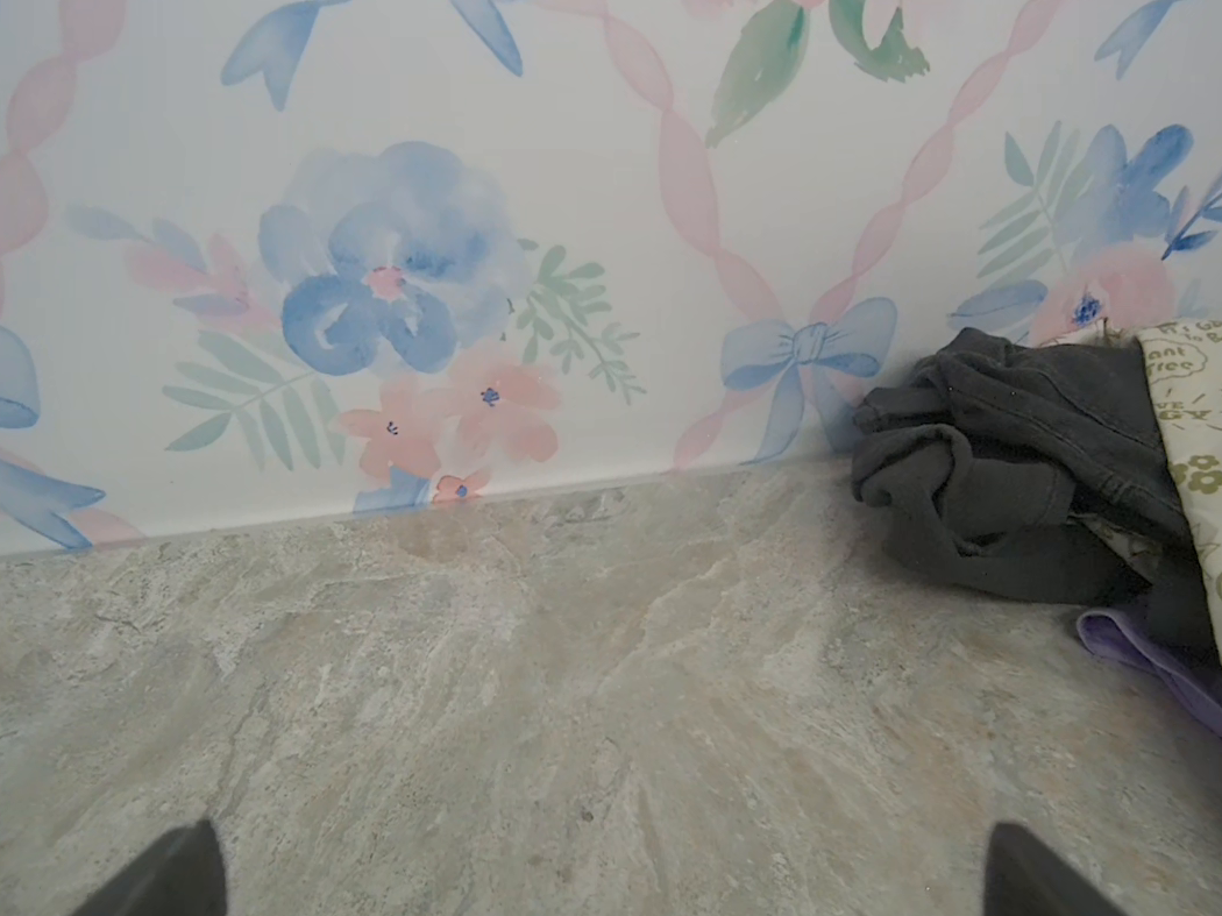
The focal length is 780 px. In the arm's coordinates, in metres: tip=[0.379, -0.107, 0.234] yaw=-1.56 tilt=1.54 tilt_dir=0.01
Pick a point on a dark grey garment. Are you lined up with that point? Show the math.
Dark grey garment: pixel (1013, 441)
Going straight down, the gripper lands: below the image
Gap right in the image ≈ 0.258 m
Gap up in the image ≈ 0.340 m
Image right, in the arm's axes = (cos(yaw), sin(yaw)) = (cos(-1.56), sin(-1.56)) = (0.011, -1.000)
Image up, in the arm's axes = (-sin(yaw), cos(yaw)) = (1.000, 0.011)
Move = gap right × image right + gap up × image up = 0.258 × (0.011, -1.000) + 0.340 × (1.000, 0.011) = (0.343, -0.254) m
New position = tip + move = (0.379, -0.107) + (0.343, -0.254) = (0.722, -0.361) m
Length of the move = √(0.343² + (-0.254)²) = 0.427 m
Lined up (within 0.02 m)? 0.427 ≥ 0.02, so no
